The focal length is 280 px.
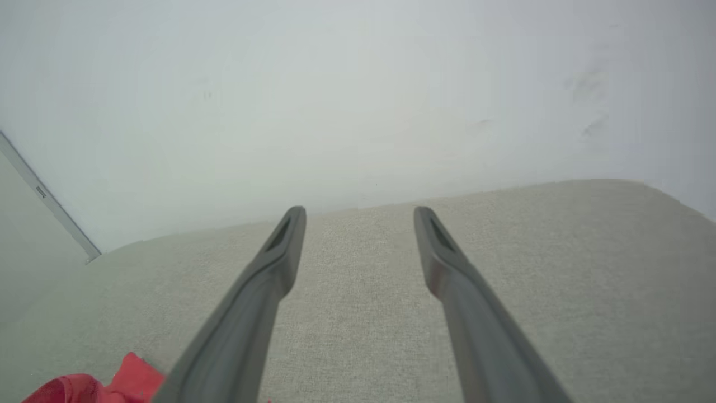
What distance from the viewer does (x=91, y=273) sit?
53.4cm

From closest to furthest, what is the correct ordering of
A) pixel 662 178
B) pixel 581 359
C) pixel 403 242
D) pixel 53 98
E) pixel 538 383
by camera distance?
1. pixel 538 383
2. pixel 581 359
3. pixel 403 242
4. pixel 662 178
5. pixel 53 98

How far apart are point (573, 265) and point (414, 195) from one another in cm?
38.0

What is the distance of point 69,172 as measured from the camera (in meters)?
0.78

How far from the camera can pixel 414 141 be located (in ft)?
1.88

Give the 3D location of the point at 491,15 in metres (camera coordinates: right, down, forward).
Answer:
(0.227, -0.307, 0.449)

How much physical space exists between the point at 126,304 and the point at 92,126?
55.8 cm

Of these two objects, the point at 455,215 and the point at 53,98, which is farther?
the point at 53,98

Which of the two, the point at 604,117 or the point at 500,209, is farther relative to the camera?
the point at 604,117

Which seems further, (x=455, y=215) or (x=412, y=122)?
(x=412, y=122)

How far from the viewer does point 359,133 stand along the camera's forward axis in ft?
1.91

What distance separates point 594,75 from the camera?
1.516 ft

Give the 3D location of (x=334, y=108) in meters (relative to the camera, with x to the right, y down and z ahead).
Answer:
(-0.047, -0.185, 0.562)

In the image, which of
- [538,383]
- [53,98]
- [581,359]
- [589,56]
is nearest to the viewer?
[538,383]

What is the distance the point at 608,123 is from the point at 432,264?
63.1 centimetres

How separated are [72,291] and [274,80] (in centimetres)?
55.9

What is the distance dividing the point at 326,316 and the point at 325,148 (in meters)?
0.40

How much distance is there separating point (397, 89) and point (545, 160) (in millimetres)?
333

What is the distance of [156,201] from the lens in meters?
0.77

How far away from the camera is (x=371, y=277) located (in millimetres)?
320

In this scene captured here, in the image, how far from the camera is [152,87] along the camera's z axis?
1.970ft

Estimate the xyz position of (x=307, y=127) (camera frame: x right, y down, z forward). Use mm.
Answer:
(-107, -153, 591)

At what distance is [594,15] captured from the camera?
0.42 meters
